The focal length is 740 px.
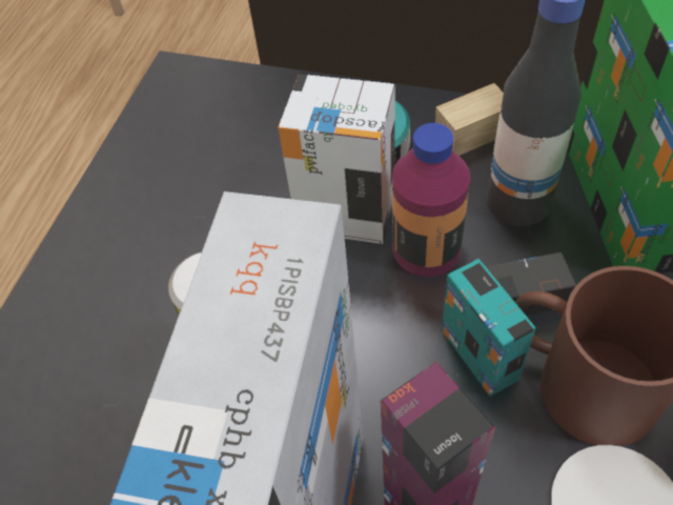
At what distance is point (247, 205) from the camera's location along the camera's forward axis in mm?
339

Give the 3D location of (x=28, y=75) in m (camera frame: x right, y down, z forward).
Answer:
(-0.795, -0.458, 1.902)

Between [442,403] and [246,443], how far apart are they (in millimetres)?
132

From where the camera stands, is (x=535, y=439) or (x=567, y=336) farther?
(x=535, y=439)

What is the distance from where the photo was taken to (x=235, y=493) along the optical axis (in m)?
0.263

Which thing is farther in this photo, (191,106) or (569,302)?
(191,106)

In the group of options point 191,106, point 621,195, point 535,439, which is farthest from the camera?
point 191,106

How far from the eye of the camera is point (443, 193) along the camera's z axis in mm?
569

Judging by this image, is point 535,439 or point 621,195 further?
point 621,195

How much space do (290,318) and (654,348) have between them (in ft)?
1.228

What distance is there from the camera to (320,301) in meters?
0.314

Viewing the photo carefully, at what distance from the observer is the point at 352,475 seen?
1.736 feet

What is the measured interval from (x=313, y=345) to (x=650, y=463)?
35.2cm

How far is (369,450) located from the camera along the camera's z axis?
1.856ft

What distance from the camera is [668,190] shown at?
54.4 cm

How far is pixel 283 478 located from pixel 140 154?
548mm

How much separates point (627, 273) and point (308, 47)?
2.511ft

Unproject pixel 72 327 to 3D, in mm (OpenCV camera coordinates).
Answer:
(-232, 66, 647)

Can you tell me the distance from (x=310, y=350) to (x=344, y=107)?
0.321 meters

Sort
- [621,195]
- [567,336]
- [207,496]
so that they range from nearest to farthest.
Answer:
1. [207,496]
2. [567,336]
3. [621,195]

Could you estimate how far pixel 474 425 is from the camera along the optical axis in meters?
0.365

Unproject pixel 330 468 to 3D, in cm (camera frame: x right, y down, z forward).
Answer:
(-0.3, 12.0, 41.0)

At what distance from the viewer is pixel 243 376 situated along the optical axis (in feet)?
0.950
